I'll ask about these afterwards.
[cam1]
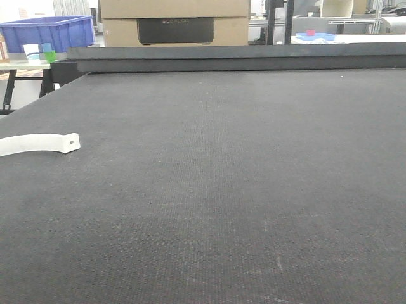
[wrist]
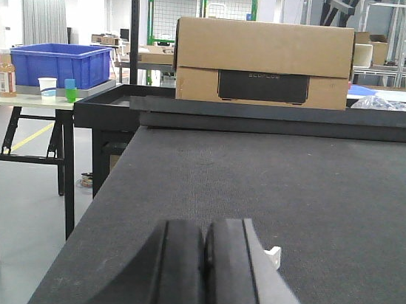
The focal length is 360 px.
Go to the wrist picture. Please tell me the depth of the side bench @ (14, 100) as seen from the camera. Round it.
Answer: 141 cm
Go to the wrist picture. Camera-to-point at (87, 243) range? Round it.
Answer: 44 cm
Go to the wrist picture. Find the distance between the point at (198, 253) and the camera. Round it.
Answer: 9 cm
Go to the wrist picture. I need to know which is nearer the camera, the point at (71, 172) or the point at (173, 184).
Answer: The point at (173, 184)
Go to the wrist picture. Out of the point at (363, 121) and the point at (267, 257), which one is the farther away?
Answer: The point at (363, 121)
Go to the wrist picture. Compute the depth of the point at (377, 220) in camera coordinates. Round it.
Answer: 53 cm
